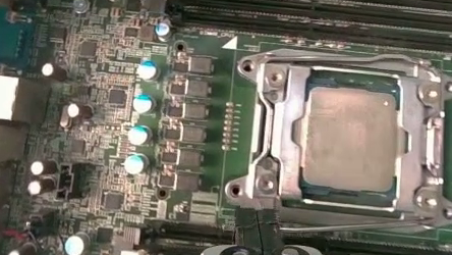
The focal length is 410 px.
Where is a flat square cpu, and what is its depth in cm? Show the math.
Position in the image: (350, 142)
Edge pixels: (345, 190), (352, 88)
Apparent span = √((352 - 345)² + (190 - 88)²) = 102 px
Actual span ≈ 4.4 cm
Depth = focal length · actual span / apparent span = 410 · 4.4 / 102 = 17.7 cm
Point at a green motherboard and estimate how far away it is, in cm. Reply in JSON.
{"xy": [212, 41], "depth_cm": 18.9}
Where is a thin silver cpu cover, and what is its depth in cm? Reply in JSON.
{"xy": [279, 128], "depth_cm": 17.6}
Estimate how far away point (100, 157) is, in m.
0.180
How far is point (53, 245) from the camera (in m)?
0.174
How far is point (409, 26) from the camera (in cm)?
18.8
